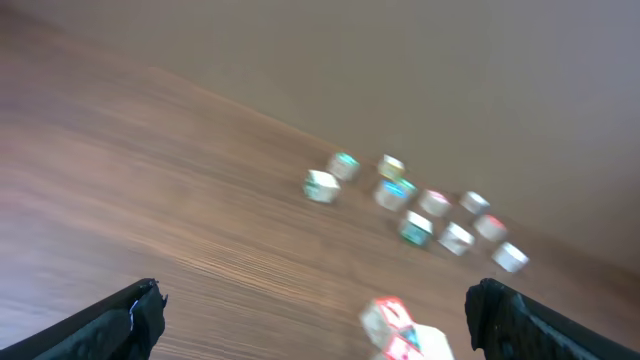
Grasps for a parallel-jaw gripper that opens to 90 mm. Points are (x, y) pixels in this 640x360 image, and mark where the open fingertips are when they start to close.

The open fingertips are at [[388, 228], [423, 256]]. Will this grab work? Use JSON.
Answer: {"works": false, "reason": "misses"}

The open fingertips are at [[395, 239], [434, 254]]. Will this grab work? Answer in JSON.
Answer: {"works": false, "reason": "misses"}

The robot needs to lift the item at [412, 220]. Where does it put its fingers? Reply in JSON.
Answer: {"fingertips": [[396, 220], [429, 245]]}

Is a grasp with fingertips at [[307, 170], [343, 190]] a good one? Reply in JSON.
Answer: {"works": false, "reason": "misses"}

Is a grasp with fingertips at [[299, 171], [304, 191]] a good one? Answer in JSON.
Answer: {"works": false, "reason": "slips"}

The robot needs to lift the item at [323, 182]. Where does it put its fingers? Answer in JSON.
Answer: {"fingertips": [[294, 187], [341, 196]]}

